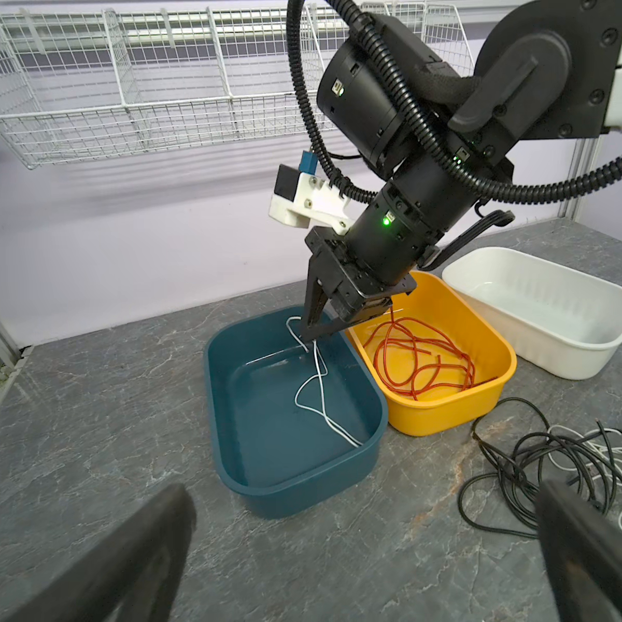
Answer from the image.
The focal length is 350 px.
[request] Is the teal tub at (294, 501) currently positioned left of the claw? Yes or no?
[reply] yes
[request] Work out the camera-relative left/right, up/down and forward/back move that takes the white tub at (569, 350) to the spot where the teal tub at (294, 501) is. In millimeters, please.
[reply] left: 304; down: 111; back: 103
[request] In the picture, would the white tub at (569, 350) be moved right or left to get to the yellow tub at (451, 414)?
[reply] left
